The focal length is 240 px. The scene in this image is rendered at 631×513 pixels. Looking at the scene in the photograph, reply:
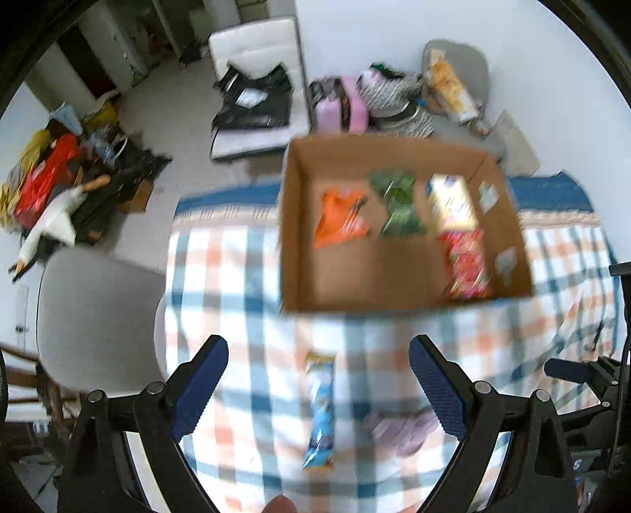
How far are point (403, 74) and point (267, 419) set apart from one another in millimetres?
1333

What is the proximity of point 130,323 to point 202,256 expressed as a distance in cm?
45.3

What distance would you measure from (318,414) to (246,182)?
1.26m

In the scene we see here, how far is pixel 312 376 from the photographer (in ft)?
1.02

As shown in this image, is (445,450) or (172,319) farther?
(172,319)

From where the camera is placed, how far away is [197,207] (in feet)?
1.36

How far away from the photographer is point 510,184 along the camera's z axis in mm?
393

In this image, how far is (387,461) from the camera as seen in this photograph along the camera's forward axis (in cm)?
26.0

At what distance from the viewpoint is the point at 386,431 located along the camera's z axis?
0.25 m

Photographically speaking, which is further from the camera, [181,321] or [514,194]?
[514,194]

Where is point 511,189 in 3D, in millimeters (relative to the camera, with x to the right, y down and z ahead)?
(429, -172, 388)

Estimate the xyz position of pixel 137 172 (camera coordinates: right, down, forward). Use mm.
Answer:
(-1195, -625, 1184)

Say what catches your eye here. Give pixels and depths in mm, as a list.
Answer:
- long thin blue wrapper (322, 410): 278 mm

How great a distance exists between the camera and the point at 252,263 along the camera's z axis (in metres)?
0.37

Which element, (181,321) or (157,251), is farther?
(157,251)

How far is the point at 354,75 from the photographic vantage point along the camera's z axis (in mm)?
900

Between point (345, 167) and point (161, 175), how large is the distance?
1.65m

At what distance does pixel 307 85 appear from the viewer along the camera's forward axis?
93.5cm
